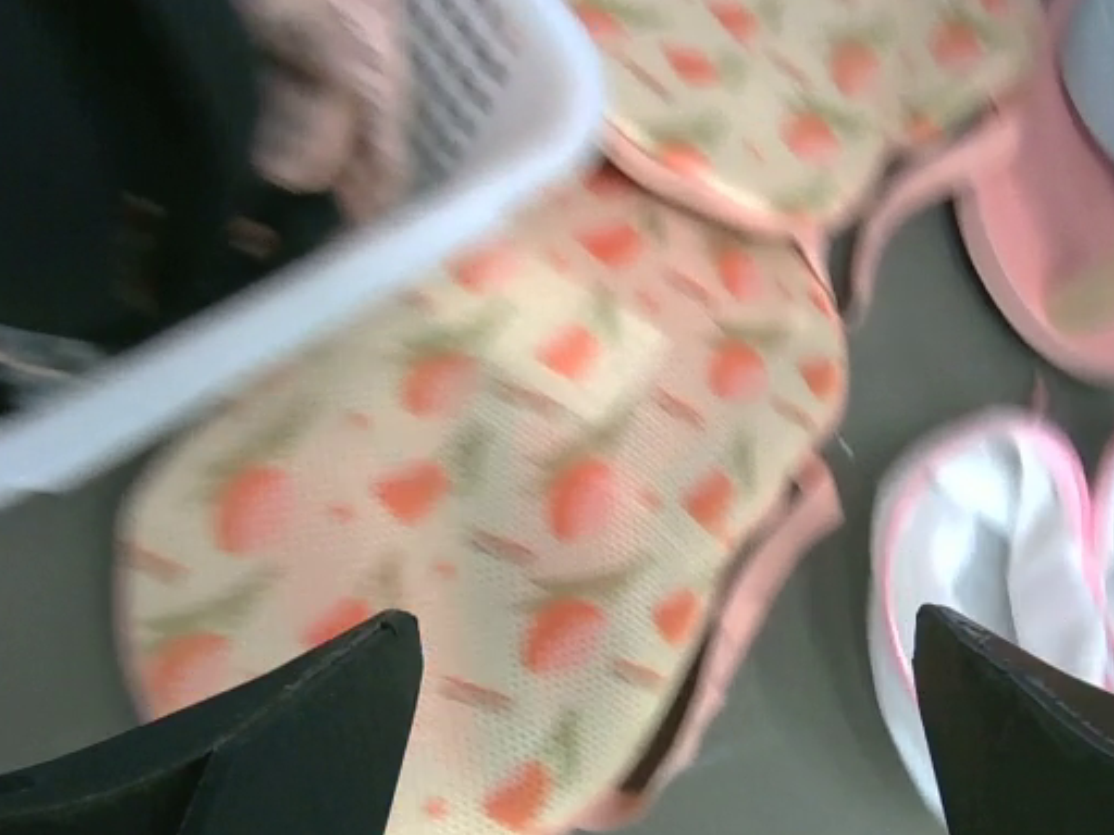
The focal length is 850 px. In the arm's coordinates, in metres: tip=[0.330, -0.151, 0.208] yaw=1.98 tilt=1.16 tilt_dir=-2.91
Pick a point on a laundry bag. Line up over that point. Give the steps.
Laundry bag: pixel (542, 457)
Spot straight below the gripper: (502, 680)
Error right in the image ≈ 0.009 m
Error up in the image ≈ 0.076 m
Image right, in the arm's axes = (cos(yaw), sin(yaw)) = (cos(1.98), sin(1.98)) = (-0.398, 0.917)
Image up, in the arm's axes = (-sin(yaw), cos(yaw)) = (-0.917, -0.398)
Move = error right × image right + error up × image up = 0.009 × (-0.398, 0.917) + 0.076 × (-0.917, -0.398) = (-0.073, -0.022) m
New position = tip + move = (0.330, -0.151) + (-0.073, -0.022) = (0.257, -0.173) m
Length of the move = √((-0.073)² + (-0.022)²) = 0.076 m
Lined up to begin with (within 0.02 m)? 0.076 ≥ 0.02, so no
